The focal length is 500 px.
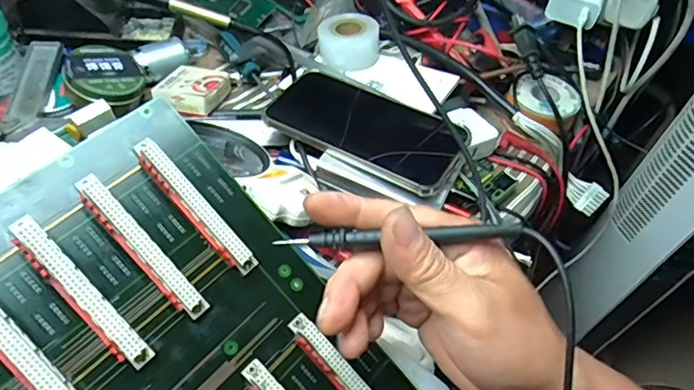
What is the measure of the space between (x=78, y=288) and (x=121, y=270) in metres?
0.02

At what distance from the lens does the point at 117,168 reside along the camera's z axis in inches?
10.81

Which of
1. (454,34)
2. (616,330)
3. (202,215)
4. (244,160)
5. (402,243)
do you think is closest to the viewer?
(402,243)

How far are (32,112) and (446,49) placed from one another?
381 mm

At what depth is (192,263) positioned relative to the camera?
0.28 meters

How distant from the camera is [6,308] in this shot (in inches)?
9.46

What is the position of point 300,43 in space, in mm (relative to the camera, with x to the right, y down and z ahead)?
(-48, -159, 525)

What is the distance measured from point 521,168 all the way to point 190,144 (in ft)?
1.01

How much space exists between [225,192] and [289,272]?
2.39 inches

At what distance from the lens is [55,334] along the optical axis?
24.5 cm

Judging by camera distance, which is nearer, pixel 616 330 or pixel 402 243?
pixel 402 243

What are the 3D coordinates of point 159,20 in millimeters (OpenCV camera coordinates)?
(-212, -198, 569)

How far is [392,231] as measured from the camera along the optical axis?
21.7cm

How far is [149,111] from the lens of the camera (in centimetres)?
29.1

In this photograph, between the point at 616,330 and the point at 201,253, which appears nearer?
the point at 201,253

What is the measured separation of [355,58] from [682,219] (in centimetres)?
44.8

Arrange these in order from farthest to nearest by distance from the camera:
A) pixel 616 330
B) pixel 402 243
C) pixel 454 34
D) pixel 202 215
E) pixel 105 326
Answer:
pixel 616 330 > pixel 454 34 > pixel 202 215 > pixel 105 326 > pixel 402 243

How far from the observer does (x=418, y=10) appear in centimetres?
50.1

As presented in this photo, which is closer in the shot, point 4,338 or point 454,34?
point 4,338

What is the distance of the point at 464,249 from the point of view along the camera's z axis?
0.24 meters

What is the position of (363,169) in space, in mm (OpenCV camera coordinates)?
(13, -20, 390)

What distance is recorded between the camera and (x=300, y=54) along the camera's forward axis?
496mm

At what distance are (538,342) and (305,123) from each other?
0.24m
